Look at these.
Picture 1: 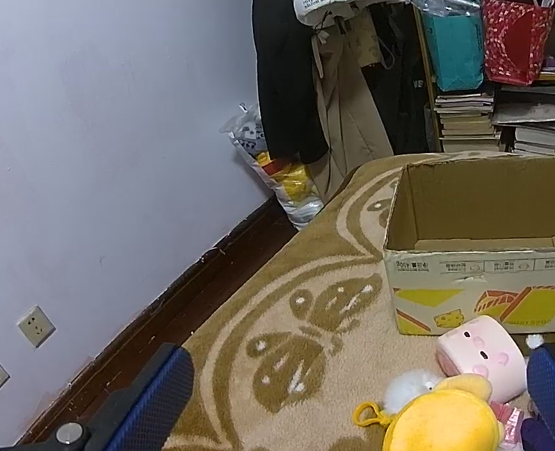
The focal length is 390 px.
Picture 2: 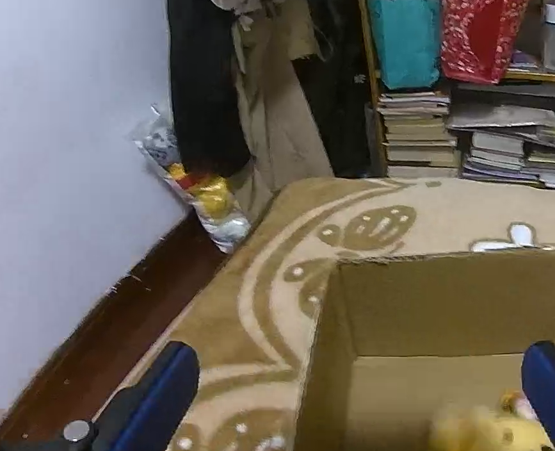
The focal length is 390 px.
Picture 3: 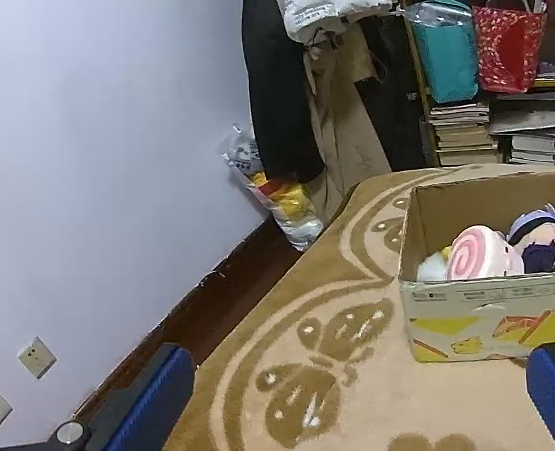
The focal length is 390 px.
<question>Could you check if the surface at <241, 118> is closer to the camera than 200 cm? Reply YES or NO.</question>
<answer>YES</answer>
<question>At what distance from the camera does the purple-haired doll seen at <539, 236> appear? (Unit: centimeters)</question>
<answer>The purple-haired doll seen at <539, 236> has a depth from the camera of 30.4 cm.</answer>
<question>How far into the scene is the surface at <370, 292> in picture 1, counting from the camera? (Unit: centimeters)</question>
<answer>As far as I can tell, the surface at <370, 292> in picture 1 is 43.1 cm from the camera.</answer>
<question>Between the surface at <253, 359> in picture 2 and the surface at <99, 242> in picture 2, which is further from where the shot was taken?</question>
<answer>Comparing the surface at <253, 359> in picture 2 and the surface at <99, 242> in picture 2, the more distant object is the surface at <99, 242> in picture 2.</answer>
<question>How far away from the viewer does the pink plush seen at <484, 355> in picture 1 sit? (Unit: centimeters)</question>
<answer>The z-distance from the camera to the pink plush seen at <484, 355> in picture 1 is 25.9 cm.</answer>
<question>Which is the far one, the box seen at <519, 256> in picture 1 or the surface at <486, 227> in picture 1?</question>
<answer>Of the box seen at <519, 256> in picture 1 and the surface at <486, 227> in picture 1, the one with the larger depth is the surface at <486, 227> in picture 1.</answer>
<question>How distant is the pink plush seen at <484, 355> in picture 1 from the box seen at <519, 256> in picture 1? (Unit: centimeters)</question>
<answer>Between the box seen at <519, 256> in picture 1 and the pink plush seen at <484, 355> in picture 1, the distance is 8.1 cm.</answer>
